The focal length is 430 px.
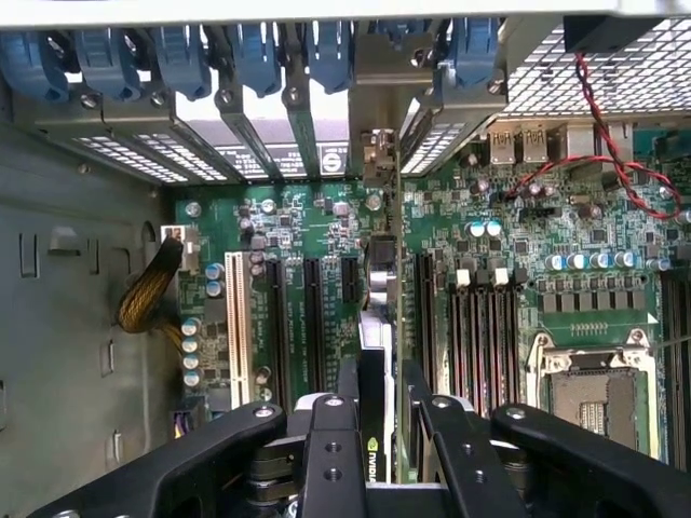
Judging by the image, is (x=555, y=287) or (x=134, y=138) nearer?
(x=134, y=138)

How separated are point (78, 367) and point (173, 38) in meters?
0.121

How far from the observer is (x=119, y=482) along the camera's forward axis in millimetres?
77

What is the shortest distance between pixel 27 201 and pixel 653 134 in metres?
0.297

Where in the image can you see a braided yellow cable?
[146, 290]

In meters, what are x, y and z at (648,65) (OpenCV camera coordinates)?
(0.112, -0.073, 0.155)

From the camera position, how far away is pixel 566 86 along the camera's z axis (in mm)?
171

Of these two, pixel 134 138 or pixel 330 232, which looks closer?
pixel 134 138

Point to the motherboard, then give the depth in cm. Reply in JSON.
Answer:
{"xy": [506, 271], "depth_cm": 22.2}

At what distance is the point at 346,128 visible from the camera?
0.153 metres

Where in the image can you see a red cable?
(603, 127)

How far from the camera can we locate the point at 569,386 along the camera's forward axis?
0.790 feet

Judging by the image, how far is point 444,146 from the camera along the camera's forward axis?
17.5 cm

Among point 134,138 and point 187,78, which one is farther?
point 134,138

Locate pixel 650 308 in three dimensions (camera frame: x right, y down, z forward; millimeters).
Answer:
(177, 26, 244)

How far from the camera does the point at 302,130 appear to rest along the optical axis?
14.9 centimetres

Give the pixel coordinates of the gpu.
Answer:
(375, 371)

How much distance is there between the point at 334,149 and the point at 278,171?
0.142 ft

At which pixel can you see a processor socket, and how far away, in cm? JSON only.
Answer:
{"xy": [594, 394], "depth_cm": 24.1}

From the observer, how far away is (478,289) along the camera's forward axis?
0.769ft

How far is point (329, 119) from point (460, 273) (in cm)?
11.6

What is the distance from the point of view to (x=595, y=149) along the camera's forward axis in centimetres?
21.8
